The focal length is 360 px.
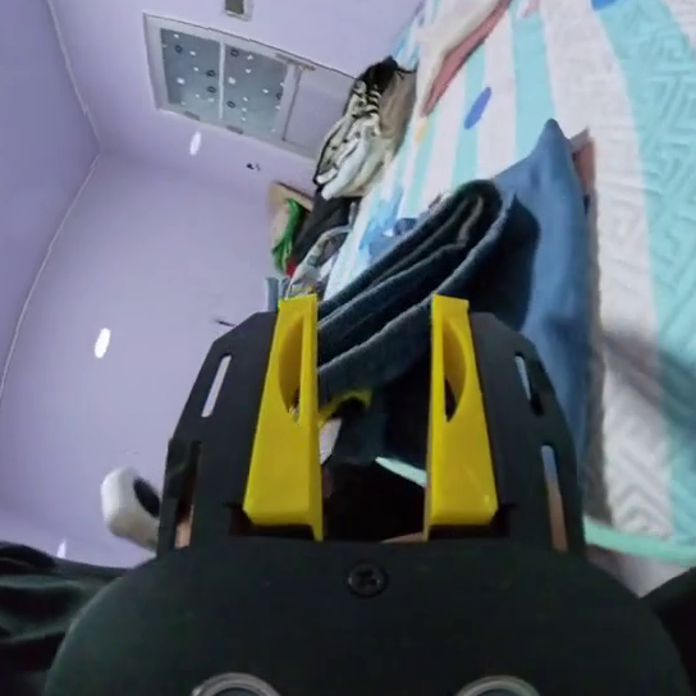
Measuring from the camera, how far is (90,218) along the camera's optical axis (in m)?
3.158

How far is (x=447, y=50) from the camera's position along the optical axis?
1.833ft

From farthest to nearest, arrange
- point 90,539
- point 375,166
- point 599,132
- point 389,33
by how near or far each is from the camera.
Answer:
point 90,539 > point 389,33 > point 375,166 > point 599,132

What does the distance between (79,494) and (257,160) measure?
3.661m

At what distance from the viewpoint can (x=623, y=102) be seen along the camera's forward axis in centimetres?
19.1

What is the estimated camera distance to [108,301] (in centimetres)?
317.3

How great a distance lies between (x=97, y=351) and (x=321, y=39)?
10.806ft

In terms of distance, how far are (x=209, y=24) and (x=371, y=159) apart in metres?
1.833

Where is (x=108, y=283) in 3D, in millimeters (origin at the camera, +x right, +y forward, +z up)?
(-2430, 3181, 582)

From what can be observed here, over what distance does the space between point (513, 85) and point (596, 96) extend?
0.204 metres

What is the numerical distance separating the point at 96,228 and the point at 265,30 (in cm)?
275.3

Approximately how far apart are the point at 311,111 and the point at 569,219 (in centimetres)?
263.9

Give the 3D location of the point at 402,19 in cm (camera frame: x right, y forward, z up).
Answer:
(26.2, 138.4, 169.6)

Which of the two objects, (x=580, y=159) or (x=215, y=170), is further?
(x=215, y=170)

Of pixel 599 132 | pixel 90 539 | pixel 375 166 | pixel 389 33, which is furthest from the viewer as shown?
pixel 90 539

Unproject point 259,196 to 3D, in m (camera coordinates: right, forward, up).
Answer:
(-0.955, 3.538, 1.568)

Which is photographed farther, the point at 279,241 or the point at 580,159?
the point at 279,241

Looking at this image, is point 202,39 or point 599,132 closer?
point 599,132

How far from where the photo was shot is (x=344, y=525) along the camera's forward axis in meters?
0.615

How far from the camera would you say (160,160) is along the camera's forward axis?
324.5cm

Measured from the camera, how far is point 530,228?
10.24 inches

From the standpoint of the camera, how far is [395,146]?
0.918m

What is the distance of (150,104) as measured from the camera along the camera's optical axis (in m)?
2.399
